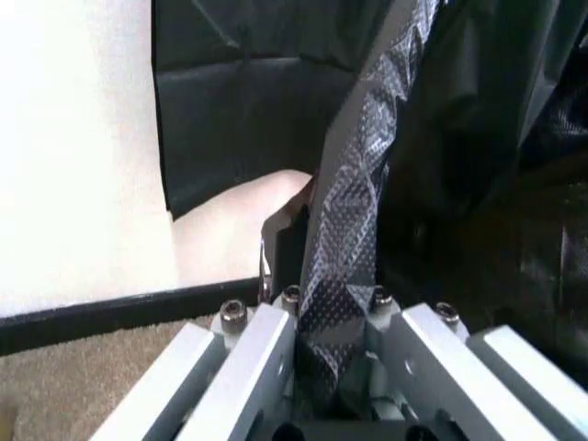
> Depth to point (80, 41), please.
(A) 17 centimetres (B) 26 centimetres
(B)
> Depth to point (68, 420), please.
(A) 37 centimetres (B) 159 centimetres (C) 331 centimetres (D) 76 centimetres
(A)
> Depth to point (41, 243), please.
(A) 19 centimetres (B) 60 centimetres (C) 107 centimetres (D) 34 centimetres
(D)
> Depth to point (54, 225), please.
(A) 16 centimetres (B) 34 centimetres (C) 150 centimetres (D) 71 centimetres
(B)
